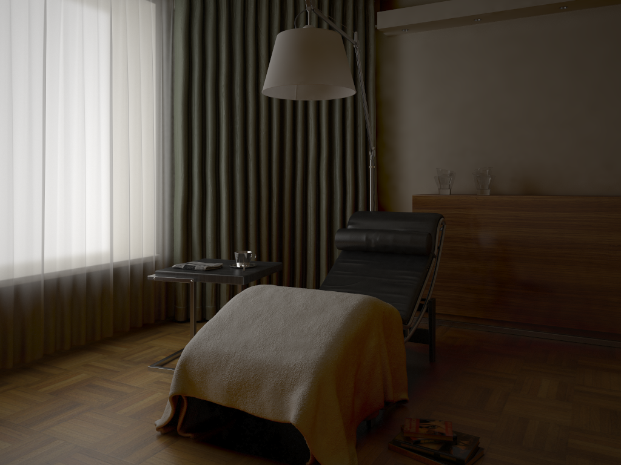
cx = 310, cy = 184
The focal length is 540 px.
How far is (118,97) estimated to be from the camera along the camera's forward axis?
3.37 meters

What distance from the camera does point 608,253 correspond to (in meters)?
3.20

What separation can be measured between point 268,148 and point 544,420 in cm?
252

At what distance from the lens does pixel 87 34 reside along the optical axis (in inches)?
125

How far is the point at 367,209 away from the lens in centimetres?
416

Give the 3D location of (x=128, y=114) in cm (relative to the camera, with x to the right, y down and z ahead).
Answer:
(-117, -45, 345)

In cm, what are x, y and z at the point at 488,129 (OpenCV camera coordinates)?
(131, -40, 395)

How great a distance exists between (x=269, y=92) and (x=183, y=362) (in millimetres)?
1330

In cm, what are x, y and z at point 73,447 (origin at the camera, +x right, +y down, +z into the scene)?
(-87, 97, 197)

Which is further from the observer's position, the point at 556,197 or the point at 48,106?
the point at 556,197

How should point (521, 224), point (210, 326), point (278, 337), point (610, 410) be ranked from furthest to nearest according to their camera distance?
point (521, 224) > point (610, 410) > point (210, 326) > point (278, 337)

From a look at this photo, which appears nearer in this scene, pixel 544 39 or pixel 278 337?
pixel 278 337

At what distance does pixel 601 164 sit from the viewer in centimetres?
360

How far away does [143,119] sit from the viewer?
3564 millimetres

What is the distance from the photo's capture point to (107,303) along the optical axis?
10.7 ft

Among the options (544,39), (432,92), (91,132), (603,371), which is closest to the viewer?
(603,371)

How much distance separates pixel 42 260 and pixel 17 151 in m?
0.59

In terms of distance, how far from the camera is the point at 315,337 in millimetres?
1932

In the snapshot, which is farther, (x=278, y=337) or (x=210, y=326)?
(x=210, y=326)

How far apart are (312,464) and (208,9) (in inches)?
119

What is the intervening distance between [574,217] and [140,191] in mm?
2735

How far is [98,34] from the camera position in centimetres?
321

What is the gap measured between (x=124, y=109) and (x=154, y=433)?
6.68ft
